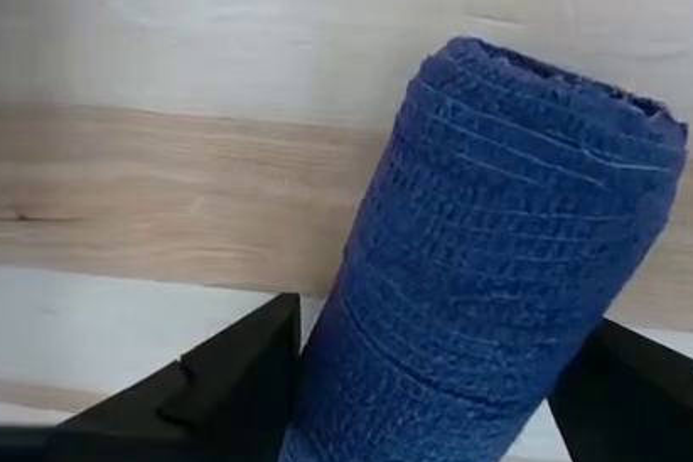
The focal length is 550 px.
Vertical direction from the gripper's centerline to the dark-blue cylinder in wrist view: up
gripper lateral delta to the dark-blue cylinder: right by 0.2 inches
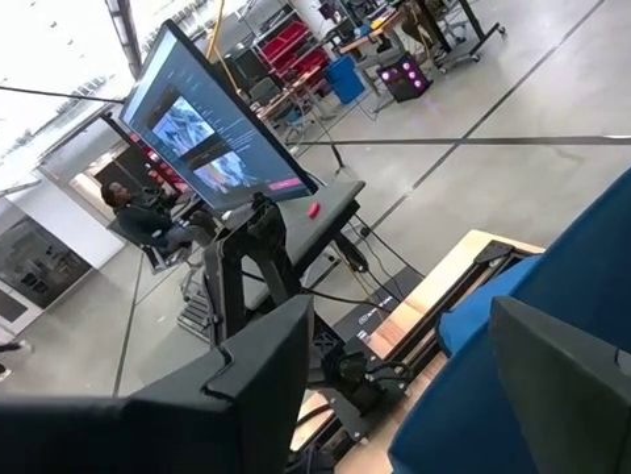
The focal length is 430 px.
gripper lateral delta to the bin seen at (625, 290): right by 10.0 inches
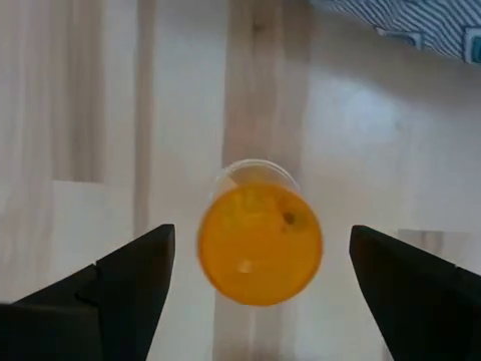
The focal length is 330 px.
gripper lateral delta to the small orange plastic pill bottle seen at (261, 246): left by 0.1 inches
